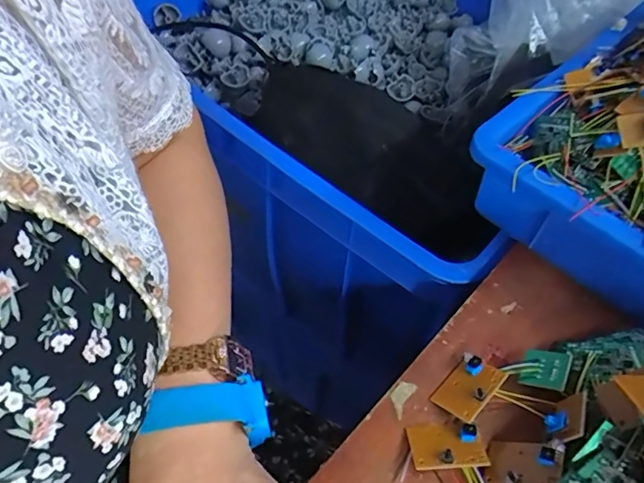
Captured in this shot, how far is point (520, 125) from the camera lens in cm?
41.3

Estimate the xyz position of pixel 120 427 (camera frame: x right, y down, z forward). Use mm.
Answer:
(-78, 72, 198)

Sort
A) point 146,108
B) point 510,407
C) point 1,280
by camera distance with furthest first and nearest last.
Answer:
point 510,407
point 146,108
point 1,280

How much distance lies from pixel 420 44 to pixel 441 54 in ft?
0.133

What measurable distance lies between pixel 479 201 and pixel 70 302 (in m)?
0.324

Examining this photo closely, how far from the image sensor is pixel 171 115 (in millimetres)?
298

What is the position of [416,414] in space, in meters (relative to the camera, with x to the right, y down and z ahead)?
(0.061, 0.111, 0.328)

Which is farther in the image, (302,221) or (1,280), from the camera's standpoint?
(302,221)

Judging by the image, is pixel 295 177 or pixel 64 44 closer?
pixel 64 44

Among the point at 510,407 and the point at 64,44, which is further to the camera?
the point at 510,407

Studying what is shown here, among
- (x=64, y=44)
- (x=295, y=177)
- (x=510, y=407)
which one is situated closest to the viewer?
(x=64, y=44)

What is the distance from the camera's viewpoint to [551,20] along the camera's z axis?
27.41 inches

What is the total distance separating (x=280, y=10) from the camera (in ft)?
2.501

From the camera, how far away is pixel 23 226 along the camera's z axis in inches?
6.56

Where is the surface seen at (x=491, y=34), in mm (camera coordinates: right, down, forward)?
(225, -274, 671)

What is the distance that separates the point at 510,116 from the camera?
41.3 centimetres

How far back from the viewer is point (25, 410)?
0.165m

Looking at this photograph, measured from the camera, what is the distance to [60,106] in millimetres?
185

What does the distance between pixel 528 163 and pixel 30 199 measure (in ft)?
1.044

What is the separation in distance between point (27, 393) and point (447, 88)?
631 mm

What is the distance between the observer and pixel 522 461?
0.296 metres

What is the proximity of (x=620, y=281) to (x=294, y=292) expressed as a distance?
0.403 metres

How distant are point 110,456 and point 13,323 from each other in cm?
6.9
